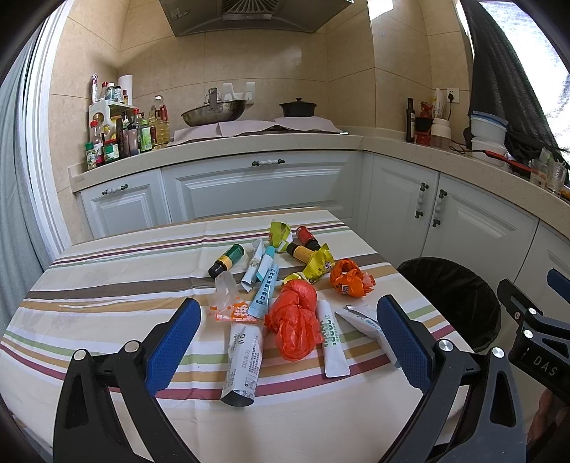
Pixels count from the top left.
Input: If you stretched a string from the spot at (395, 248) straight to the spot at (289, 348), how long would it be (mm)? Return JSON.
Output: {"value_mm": 732}
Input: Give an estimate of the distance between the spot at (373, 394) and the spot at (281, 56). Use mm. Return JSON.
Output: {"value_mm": 1511}
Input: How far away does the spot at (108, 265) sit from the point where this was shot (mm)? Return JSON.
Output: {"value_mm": 321}
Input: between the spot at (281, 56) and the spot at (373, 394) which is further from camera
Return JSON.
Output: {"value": "spot at (281, 56)"}
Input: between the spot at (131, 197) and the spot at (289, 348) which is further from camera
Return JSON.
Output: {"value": "spot at (131, 197)"}
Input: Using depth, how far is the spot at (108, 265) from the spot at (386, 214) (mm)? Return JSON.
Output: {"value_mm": 881}
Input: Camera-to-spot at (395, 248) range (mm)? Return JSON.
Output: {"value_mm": 770}
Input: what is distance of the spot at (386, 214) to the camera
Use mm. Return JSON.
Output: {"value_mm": 785}
